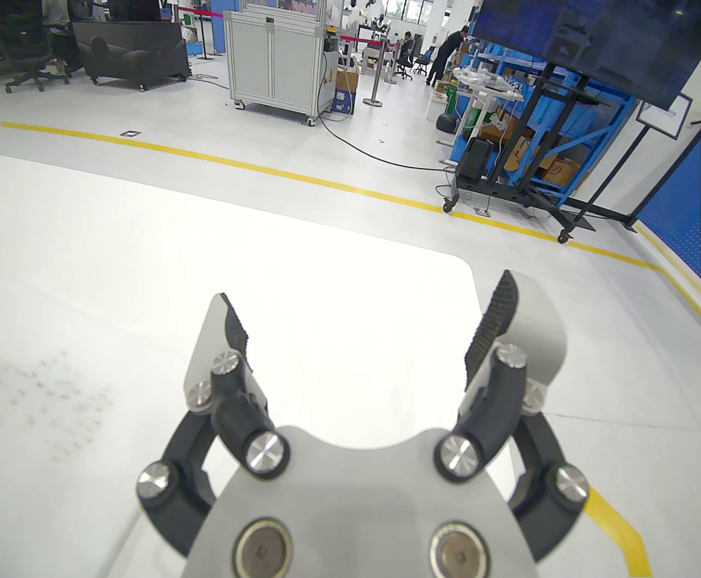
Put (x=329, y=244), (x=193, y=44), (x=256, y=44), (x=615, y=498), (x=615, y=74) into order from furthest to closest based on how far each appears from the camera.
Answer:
(x=193, y=44), (x=256, y=44), (x=615, y=74), (x=615, y=498), (x=329, y=244)

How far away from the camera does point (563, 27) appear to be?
126.2cm

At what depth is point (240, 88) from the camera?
8.536ft

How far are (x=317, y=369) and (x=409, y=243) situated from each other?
1.401 m

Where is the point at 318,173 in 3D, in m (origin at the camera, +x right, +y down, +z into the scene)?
(-0.249, -0.790, 2.005)

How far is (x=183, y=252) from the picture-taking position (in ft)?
1.125

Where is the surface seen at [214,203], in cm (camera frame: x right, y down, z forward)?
(-22.5, -12.2, 42.7)

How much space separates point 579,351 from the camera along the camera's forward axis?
47.34 inches

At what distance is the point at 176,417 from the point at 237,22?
129.66 inches

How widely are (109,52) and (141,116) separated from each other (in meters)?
1.145

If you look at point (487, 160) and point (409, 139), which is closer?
point (487, 160)

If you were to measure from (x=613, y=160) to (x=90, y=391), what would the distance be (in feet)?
10.340

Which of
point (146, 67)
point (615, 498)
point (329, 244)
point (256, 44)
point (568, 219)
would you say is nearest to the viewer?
point (329, 244)

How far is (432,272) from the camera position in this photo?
1.306ft

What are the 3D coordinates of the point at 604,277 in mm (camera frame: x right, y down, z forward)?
(1710, 8, 1679)

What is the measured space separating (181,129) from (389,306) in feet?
8.975

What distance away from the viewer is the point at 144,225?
366 millimetres

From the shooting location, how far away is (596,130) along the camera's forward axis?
6.162ft

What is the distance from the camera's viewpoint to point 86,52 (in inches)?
96.32

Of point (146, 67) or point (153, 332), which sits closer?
point (153, 332)

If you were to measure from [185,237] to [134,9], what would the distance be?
403.3cm

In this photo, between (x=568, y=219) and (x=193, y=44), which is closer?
(x=568, y=219)

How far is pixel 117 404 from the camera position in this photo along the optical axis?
0.687 ft
